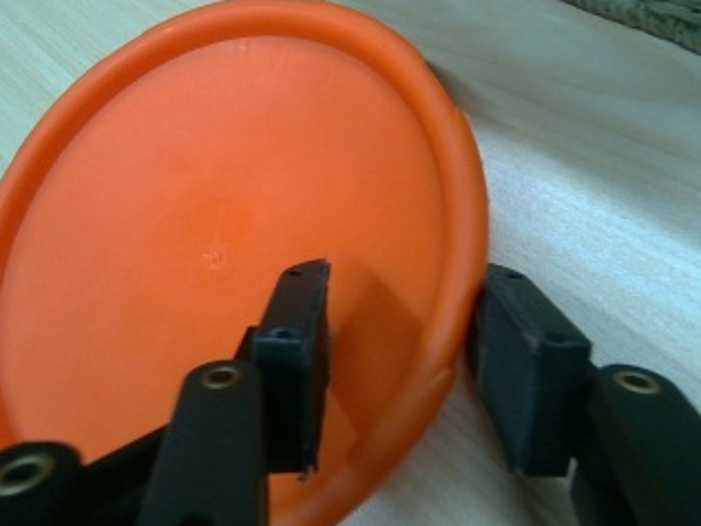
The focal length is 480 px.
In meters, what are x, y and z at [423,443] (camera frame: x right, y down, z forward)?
(0.017, 0.042, 0.110)

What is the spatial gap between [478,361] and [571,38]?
96 millimetres

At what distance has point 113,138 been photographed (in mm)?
149

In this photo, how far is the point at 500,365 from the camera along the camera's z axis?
0.077 m

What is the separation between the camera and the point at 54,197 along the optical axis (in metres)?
0.153

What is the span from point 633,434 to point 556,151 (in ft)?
0.273

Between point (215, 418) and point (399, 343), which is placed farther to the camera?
point (399, 343)

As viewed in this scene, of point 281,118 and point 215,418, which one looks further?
point 281,118

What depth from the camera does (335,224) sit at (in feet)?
0.369

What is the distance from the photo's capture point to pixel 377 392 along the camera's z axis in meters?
0.091

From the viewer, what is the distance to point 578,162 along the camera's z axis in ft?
0.388

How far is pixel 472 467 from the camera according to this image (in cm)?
10.6

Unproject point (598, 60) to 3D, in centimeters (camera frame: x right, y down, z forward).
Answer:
(6.5, -5.3, 12.4)

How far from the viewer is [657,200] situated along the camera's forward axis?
11.0 centimetres

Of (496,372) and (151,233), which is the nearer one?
(496,372)

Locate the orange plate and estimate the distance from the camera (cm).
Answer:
(204,219), 13.3 cm

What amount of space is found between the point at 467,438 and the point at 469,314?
0.039 meters

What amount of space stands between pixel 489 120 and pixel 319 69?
0.154ft
